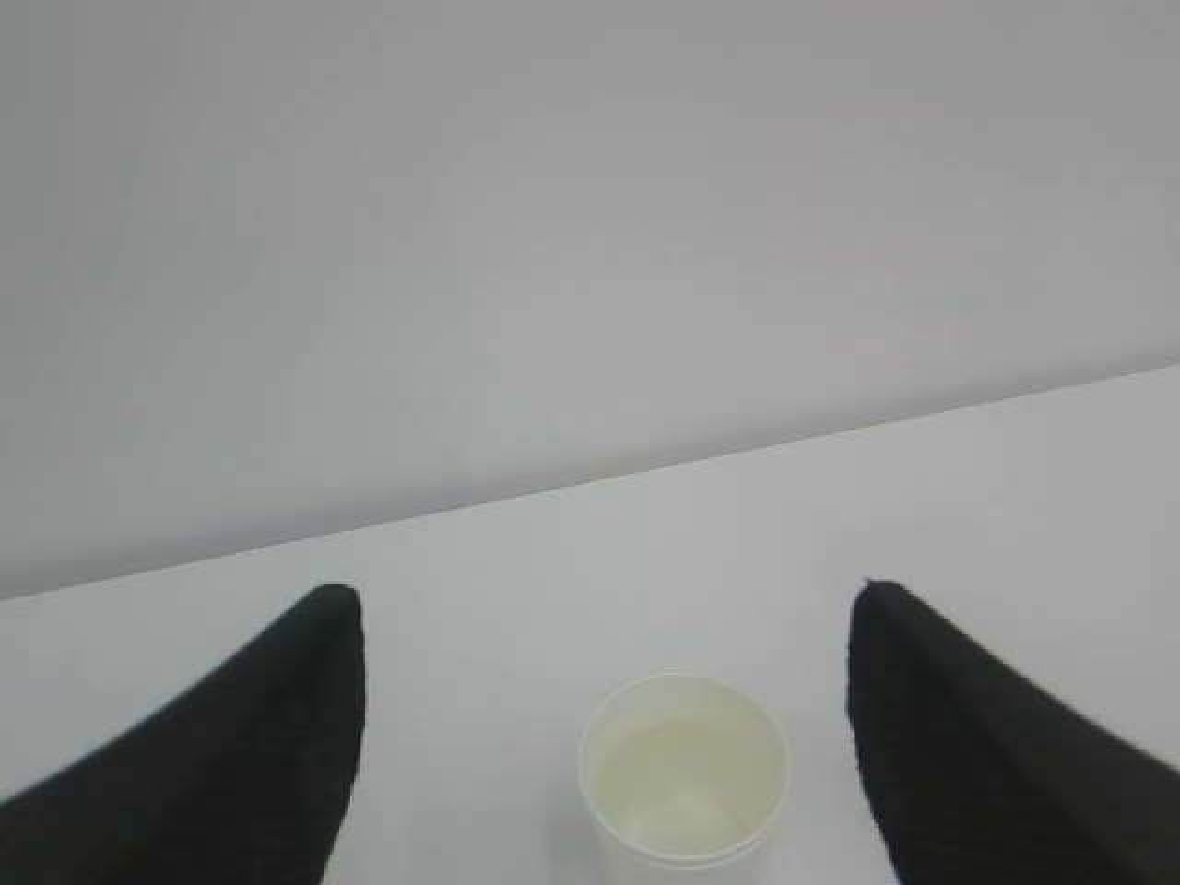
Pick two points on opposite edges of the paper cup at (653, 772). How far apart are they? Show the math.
True span ≈ 7.1 cm
Edges: (578, 772), (788, 772)
Apparent span = 788 - 578 = 210 px
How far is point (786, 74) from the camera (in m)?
0.479
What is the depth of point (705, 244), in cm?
53.1
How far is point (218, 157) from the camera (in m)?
0.443
